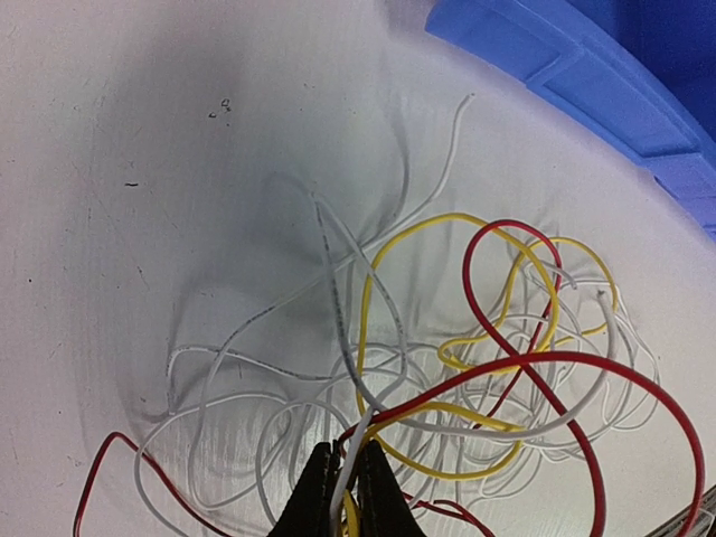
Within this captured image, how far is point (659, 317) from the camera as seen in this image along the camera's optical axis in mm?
175

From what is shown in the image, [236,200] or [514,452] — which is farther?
[514,452]

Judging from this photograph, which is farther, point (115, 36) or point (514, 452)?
point (514, 452)

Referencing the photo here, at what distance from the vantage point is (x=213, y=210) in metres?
0.12

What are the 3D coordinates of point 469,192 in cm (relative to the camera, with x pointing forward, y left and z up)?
(13.8, -4.6, 2.6)

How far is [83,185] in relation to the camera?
105 mm

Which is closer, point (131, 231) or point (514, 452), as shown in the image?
point (131, 231)

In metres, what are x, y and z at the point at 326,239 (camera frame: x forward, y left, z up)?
(0.126, 0.007, 0.007)

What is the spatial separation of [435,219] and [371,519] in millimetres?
102

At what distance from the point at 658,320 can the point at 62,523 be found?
0.33m

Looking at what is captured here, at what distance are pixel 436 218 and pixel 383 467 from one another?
0.09 metres

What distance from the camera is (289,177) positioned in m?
0.12

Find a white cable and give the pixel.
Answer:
(357, 431)

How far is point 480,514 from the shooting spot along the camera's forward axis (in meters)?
0.15

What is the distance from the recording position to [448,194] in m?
0.14

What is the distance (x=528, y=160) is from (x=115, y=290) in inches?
6.49

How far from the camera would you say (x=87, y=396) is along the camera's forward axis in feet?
0.35

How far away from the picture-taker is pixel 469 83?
0.14 metres
